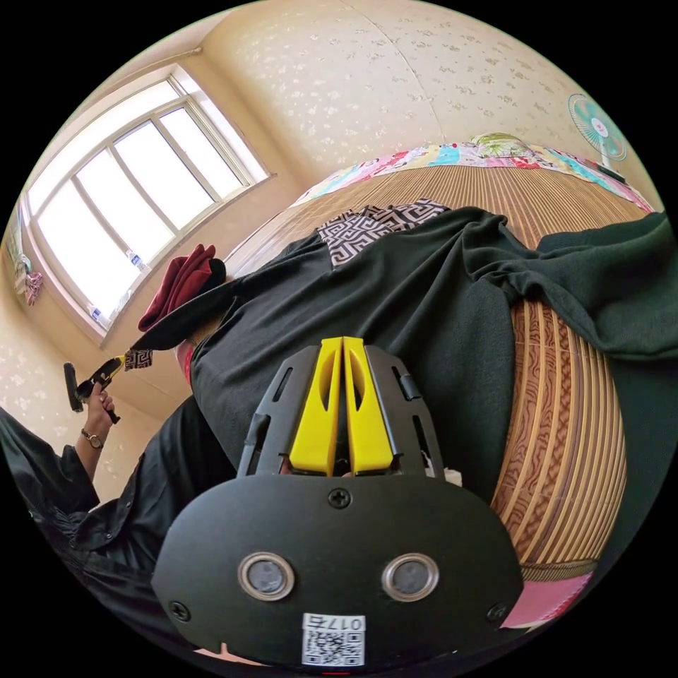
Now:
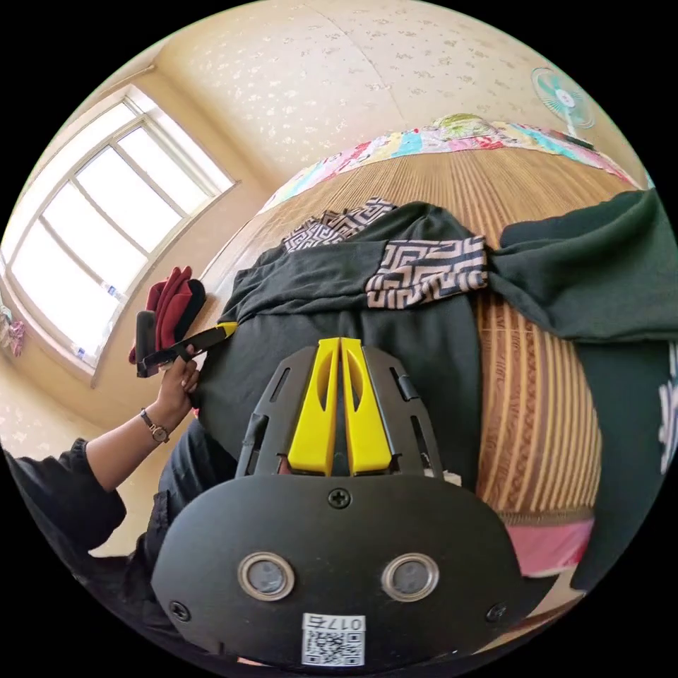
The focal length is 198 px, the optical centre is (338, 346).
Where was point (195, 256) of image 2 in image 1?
[222, 239]
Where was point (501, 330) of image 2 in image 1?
[535, 345]
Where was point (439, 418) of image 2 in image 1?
[457, 437]
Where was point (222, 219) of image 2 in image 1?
[254, 209]
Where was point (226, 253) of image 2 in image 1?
[252, 240]
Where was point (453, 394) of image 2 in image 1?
[476, 410]
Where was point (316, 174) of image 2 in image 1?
[352, 176]
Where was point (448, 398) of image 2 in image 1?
[470, 415]
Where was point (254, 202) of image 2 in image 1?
[287, 196]
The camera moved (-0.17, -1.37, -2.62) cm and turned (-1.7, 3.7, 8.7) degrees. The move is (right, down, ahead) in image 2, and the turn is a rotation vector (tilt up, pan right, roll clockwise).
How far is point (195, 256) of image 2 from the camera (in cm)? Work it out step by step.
In image 1: (222, 239)
Lens distortion: too large to triangulate
Depth by eye ~ 128.5 cm
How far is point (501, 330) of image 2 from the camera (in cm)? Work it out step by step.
In image 1: (535, 345)
Lens distortion: too large to triangulate
Depth by eye ~ 15.2 cm
